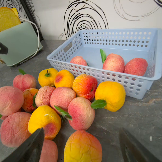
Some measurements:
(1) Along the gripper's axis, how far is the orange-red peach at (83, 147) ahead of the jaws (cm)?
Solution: Approx. 2.2 centimetres.
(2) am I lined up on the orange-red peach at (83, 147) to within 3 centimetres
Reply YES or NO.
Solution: NO.
